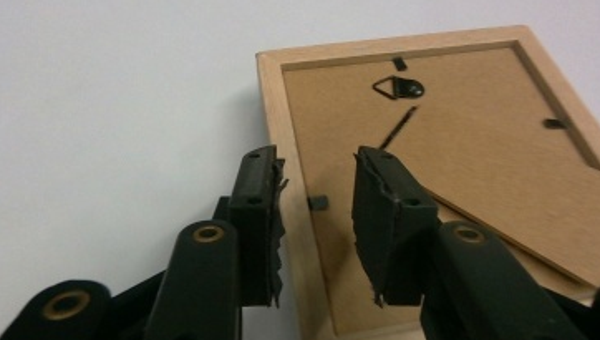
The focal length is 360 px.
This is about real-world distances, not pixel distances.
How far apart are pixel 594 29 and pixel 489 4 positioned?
57 millimetres

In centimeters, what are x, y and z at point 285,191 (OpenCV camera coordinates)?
(-0.4, 0.6, 10.8)

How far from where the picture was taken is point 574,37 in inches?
8.02

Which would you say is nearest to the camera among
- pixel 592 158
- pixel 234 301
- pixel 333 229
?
pixel 234 301

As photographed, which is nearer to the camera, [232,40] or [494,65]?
[494,65]

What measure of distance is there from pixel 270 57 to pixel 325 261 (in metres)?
0.087

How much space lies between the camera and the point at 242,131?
165 mm

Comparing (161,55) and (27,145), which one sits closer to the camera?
(27,145)

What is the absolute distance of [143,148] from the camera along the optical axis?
6.24 inches

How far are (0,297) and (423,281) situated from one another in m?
0.145

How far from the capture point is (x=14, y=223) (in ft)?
0.457

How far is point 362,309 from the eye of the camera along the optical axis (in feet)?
0.302

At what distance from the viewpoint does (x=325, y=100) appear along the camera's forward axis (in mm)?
141

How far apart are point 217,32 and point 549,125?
162 mm

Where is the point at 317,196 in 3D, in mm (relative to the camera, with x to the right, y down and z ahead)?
(5, 8, 107)

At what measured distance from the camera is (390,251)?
0.247 feet

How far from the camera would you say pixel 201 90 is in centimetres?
17.6

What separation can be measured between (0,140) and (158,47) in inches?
3.40

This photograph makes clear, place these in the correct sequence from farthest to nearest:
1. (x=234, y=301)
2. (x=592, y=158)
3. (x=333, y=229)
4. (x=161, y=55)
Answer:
(x=161, y=55)
(x=592, y=158)
(x=333, y=229)
(x=234, y=301)

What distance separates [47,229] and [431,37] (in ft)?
0.585

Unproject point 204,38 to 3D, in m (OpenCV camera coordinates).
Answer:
(-0.052, -0.072, 0.193)

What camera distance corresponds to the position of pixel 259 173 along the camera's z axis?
0.287 ft

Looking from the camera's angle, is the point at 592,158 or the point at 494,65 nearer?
the point at 592,158
